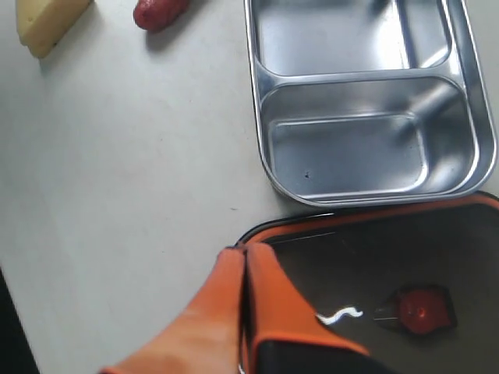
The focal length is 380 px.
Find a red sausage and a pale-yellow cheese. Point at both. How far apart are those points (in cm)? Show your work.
Red sausage: pixel (153, 15), depth ≈ 31.2 cm
Pale-yellow cheese: pixel (44, 19), depth ≈ 29.9 cm
Difference across the image ≈ 8.1 cm
Depth difference = 31.2 - 29.9 = 1.3 cm
Straight-line distance = sqrt(difference across the image^2 + depth difference^2) = sqrt(8.1^2 + 1.3^2) = 8.2 cm
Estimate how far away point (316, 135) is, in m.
0.31
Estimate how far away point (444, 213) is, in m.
0.29
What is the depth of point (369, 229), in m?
0.29
